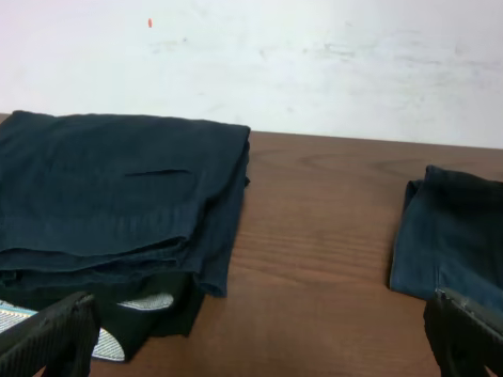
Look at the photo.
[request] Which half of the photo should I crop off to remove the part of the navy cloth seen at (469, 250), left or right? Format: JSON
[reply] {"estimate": "right"}
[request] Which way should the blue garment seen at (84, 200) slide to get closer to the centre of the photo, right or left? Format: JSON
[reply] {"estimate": "right"}
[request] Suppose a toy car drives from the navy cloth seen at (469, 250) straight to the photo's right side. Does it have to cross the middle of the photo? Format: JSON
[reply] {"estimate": "no"}
